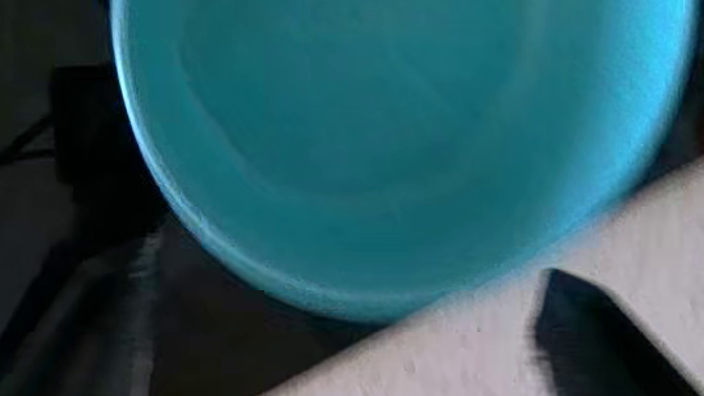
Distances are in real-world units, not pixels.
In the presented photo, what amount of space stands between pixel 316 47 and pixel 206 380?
4.12 inches

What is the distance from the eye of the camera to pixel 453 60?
224 millimetres

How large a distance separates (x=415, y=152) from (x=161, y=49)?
69mm

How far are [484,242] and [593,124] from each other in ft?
0.12

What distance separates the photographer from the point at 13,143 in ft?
0.71

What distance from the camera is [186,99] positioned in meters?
0.21

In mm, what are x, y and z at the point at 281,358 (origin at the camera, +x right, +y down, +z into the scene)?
(-22, 49, 256)

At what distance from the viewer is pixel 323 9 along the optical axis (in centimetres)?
21.6

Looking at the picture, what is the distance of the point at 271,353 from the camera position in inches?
10.02

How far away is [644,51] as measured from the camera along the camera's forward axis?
0.667ft

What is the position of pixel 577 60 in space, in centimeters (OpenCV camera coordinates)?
(5.3, -3.2, 21.5)

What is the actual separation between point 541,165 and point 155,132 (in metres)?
0.09

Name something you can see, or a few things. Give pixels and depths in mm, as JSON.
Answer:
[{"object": "round teal-blue plastic bowl", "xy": [402, 52], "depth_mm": 222}]

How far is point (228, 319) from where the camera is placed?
0.25 metres

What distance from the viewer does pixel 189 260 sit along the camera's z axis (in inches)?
9.36
